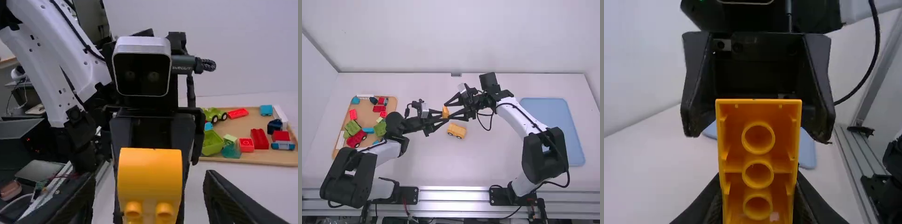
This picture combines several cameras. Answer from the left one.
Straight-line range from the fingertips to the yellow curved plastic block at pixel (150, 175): 0.4 in.
